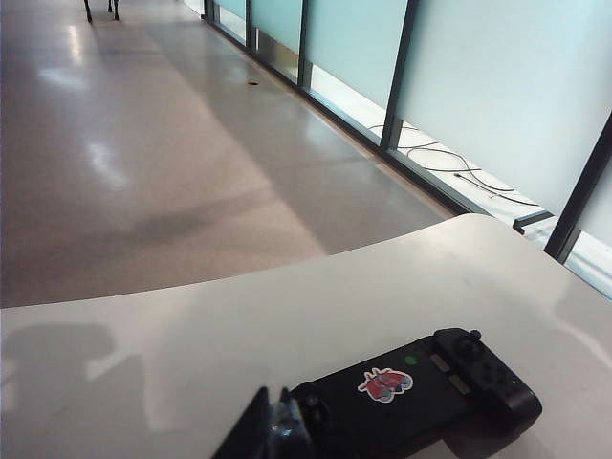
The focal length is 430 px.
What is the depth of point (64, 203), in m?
1.81
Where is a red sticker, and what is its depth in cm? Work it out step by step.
Location: (387, 382)
Edge pixels: (364, 374), (402, 393)
Size in pixels = √((402 - 364)² + (393 - 374)²) = 42 px
Physical size ≈ 3.5 cm
Distance from the camera = focal length × physical size / size in pixels = 430 × 3.5 / 42 = 35.8 cm
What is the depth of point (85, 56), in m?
3.39
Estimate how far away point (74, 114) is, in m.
2.52
